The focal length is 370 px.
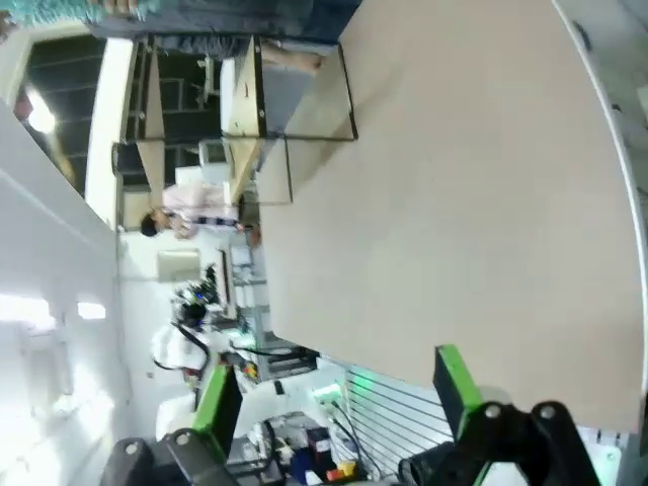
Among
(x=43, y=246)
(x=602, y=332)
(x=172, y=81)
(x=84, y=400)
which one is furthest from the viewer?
(x=172, y=81)

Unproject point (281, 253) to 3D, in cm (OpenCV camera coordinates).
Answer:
(-12.6, 1.0, 108.7)

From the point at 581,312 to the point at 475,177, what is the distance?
0.172 metres

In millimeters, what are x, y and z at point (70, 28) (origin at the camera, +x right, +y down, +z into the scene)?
(-4343, -3790, 4283)

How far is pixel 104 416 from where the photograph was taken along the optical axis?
12.305 ft

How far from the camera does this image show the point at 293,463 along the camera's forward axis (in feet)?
7.306

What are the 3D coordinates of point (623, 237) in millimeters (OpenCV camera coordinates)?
(217, -9, 201)

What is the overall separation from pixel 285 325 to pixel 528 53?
3.285 ft

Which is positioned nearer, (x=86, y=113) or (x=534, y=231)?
(x=534, y=231)

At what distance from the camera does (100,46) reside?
491.8 centimetres

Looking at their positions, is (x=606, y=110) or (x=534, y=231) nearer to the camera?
(x=606, y=110)

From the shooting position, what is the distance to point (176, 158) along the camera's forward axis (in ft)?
19.366

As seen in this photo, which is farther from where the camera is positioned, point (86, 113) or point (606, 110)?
point (86, 113)

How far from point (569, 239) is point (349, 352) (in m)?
0.491

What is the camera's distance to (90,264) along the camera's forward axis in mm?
4116

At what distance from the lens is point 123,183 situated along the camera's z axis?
221.06 inches

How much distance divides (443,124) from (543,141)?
0.139m

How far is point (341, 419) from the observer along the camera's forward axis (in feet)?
3.350

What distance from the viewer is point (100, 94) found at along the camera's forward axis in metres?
5.066

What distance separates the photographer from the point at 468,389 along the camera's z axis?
10.4 cm

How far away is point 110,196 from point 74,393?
11.023ft

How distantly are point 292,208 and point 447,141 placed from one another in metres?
0.607

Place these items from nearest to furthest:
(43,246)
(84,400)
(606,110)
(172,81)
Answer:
(606,110)
(43,246)
(84,400)
(172,81)
